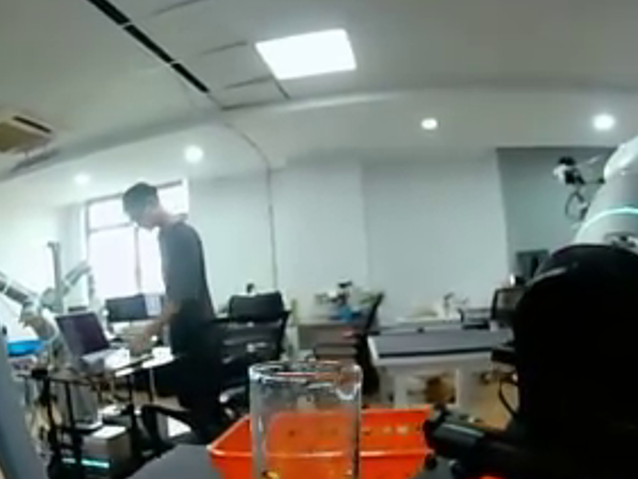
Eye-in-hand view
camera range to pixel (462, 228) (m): 5.12
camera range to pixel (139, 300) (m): 5.37
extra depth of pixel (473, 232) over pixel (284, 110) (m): 1.13
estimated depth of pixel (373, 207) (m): 5.27
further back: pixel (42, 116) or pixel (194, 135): pixel (194, 135)
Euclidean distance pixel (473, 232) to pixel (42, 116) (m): 4.37
